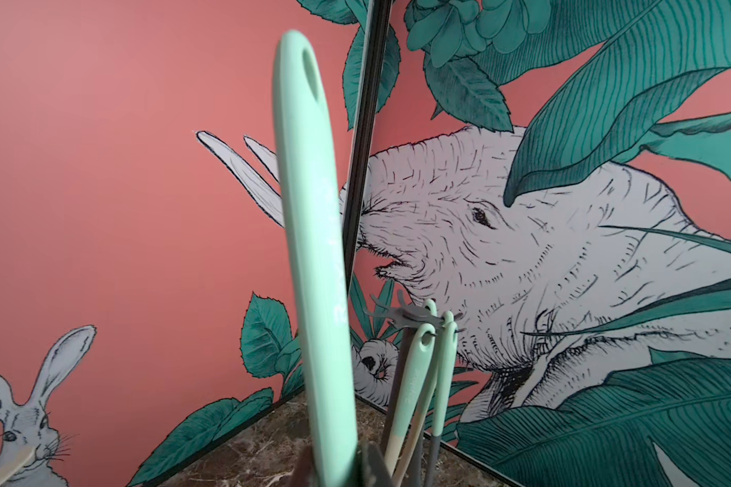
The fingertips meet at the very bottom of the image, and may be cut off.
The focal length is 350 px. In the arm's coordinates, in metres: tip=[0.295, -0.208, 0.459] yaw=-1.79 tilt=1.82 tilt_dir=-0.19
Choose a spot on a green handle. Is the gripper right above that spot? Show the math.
Green handle: pixel (313, 232)
Going straight down, the gripper lands at: (339, 462)
Offset right in the picture ≈ -0.011 m
Offset up in the picture ≈ -0.004 m
Picture right, in the arm's axes = (cos(yaw), sin(yaw)) = (cos(-1.79), sin(-1.79)) = (-0.217, -0.976)
Picture up, in the arm's axes = (-sin(yaw), cos(yaw)) = (0.976, -0.217)
Move = offset right × picture right + offset up × picture up = -0.011 × (-0.217, -0.976) + (-0.004) × (0.976, -0.217) = (-0.002, 0.012) m
New position = tip + move = (0.295, -0.208) + (-0.002, 0.012) = (0.293, -0.196) m
Distance to move = √((-0.002)² + 0.012²) = 0.012 m
Lined up (within 0.02 m)? 0.012 < 0.02, so yes
